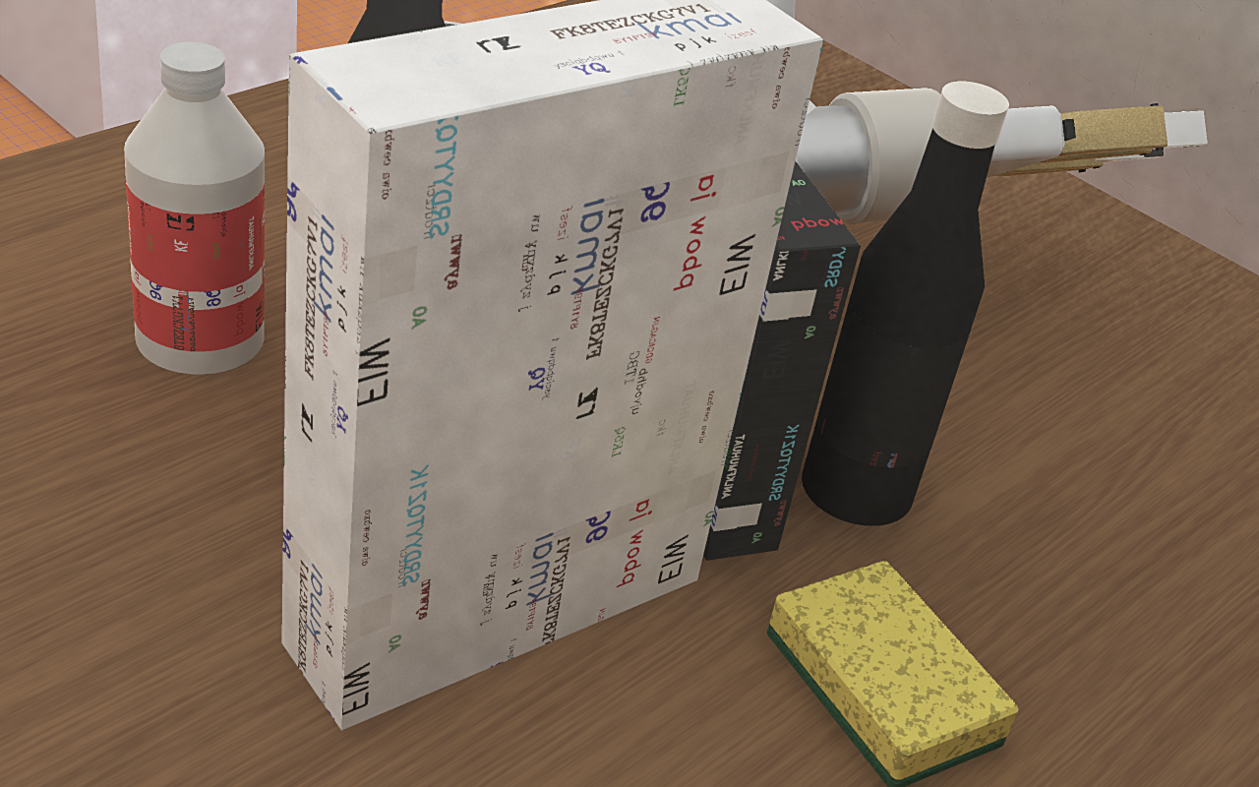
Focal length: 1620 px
In this image, the depth of the box at pixel <519, 324> is roughly 59.9 centimetres.
The camera depth at the bottle at pixel <196, 220> is 79.4 centimetres.
The z-distance from the camera to the spot at <889, 410> is 78.6 centimetres.
Between the spot at <584, 99> and the spot at <872, 492>, the object deeper in the scene is the spot at <872, 492>.
